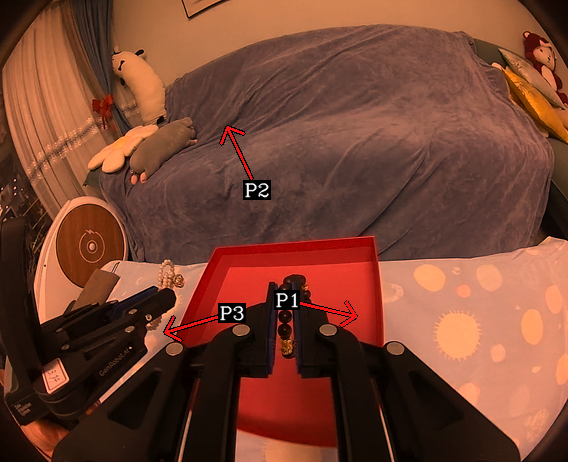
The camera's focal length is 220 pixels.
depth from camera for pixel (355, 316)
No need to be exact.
9 inches
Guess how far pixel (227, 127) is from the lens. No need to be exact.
41 inches
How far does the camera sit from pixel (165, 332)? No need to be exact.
11 inches
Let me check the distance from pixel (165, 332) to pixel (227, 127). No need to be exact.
41 inches
